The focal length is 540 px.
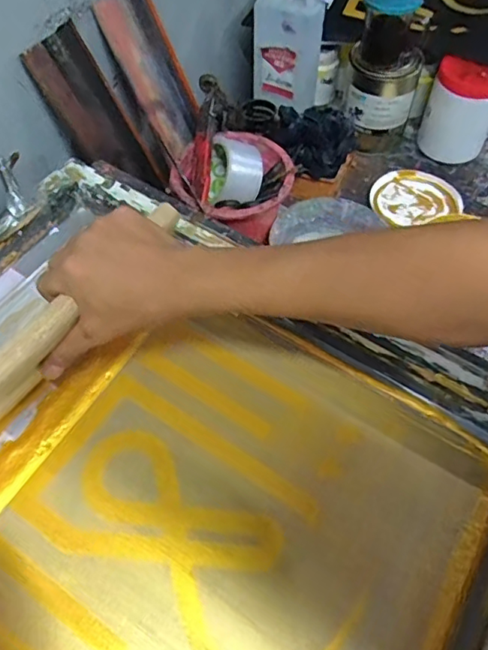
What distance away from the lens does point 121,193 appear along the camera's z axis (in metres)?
0.55

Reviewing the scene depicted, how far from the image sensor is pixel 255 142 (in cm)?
71.2

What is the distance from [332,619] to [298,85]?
30.26 inches

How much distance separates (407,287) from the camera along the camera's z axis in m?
0.33

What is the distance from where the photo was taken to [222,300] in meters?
0.38

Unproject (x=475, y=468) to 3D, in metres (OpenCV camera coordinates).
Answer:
(0.186, 0.114, 0.447)

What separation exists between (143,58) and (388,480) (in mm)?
611

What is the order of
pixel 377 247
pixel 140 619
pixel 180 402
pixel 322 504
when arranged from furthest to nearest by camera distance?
1. pixel 180 402
2. pixel 322 504
3. pixel 140 619
4. pixel 377 247

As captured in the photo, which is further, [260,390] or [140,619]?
[260,390]

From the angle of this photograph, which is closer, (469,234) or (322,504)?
(469,234)

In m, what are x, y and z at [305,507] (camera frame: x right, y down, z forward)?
(0.048, 0.141, 0.429)

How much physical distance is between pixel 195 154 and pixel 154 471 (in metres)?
0.42

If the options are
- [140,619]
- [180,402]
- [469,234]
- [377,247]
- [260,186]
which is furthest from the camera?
[260,186]

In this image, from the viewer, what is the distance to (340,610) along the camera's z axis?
395 mm

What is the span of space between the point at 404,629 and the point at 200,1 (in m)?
0.90

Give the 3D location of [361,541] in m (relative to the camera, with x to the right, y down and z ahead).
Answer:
(0.088, 0.162, 0.419)

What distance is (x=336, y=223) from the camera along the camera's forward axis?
29.39 inches

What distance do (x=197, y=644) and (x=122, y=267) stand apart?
263 millimetres

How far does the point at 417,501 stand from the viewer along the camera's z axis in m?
0.43

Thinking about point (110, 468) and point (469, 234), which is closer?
point (469, 234)

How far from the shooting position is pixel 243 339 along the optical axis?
50.9 centimetres

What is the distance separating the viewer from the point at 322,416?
1.534 feet

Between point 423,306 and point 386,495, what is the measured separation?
0.18 m
